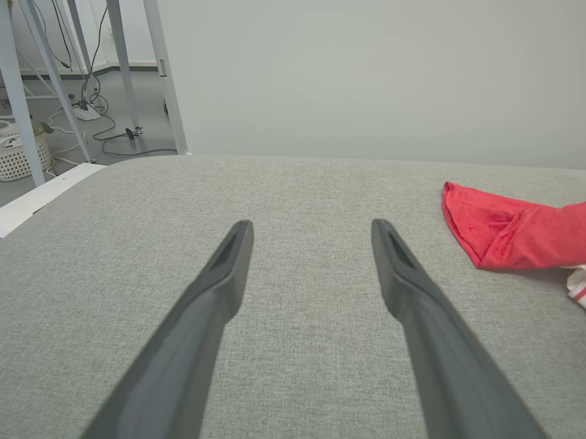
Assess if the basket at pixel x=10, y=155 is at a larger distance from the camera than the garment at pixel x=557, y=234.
yes
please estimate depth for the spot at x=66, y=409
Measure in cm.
The depth is 17.6 cm.
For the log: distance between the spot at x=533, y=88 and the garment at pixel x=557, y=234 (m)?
About 0.477 m.
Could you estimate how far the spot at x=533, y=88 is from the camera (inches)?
Close to 21.4 in.
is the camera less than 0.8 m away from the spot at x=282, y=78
yes
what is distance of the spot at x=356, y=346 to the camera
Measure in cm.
20.2 cm.
